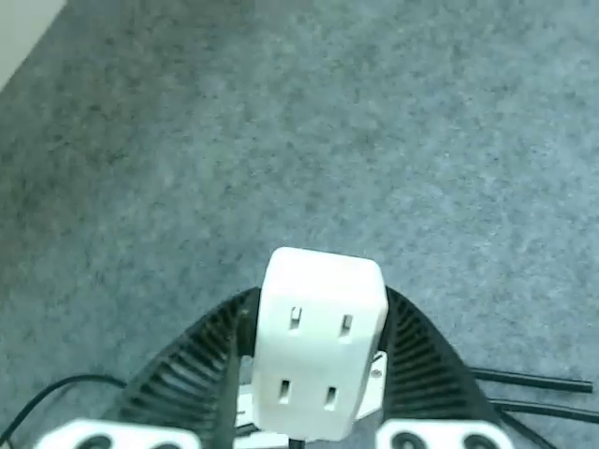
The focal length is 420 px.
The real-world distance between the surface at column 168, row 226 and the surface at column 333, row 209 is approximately 9.9 cm.
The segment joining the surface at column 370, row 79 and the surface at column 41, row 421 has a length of 29.4 cm.
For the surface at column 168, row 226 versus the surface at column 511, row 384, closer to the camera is the surface at column 511, row 384.
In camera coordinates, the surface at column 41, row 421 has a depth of 27.3 cm.
